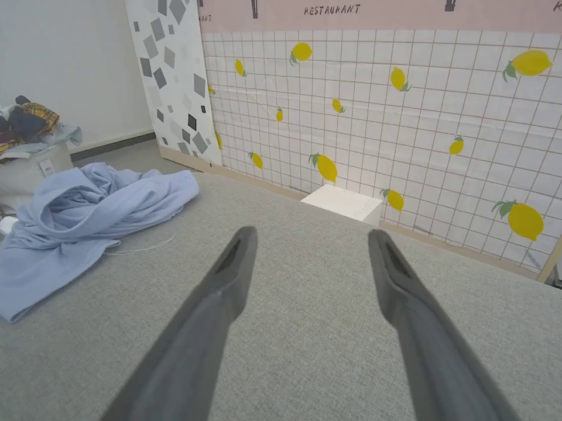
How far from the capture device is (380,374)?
217 mm

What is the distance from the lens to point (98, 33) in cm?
165.7

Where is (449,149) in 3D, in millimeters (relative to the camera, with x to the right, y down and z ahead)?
(449, -163, 731)

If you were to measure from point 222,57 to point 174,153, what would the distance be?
683mm

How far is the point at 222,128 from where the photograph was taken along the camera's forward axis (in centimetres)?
127.9

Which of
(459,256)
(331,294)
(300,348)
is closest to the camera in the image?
(300,348)

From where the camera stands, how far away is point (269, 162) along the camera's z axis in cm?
118.4

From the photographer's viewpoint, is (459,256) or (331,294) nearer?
(331,294)

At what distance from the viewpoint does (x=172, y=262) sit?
1.152 ft

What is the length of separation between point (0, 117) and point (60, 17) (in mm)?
790

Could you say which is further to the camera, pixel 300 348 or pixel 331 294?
pixel 331 294

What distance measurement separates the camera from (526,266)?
2.361 ft

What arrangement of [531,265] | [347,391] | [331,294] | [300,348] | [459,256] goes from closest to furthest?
[347,391]
[300,348]
[331,294]
[459,256]
[531,265]

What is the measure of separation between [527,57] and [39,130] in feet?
5.32

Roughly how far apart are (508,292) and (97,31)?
217.3cm

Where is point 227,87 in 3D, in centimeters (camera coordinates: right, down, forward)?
(-21.0, -49.0, 115.4)

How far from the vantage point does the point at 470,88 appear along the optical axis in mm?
647

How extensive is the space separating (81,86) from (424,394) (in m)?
2.15

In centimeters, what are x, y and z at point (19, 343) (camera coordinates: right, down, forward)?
(-23.8, 12.1, 26.8)

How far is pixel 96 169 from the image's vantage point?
44.7 centimetres

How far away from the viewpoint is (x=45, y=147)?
122.7 centimetres

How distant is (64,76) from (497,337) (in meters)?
2.13
